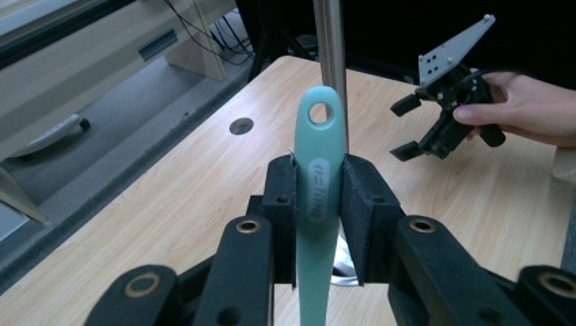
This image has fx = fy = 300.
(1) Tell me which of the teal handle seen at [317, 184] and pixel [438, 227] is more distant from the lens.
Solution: The teal handle seen at [317, 184], I'd say.
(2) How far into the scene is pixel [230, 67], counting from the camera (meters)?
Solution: The camera is 1.865 m from pixel [230, 67].
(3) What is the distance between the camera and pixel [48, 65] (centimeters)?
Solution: Close to 110.3 cm.
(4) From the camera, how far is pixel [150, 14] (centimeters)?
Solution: Pixel [150, 14] sits about 132.4 cm away.
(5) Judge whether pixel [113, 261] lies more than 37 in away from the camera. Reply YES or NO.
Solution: NO.
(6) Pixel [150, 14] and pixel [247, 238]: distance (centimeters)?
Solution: Best guess: 156.1 cm.
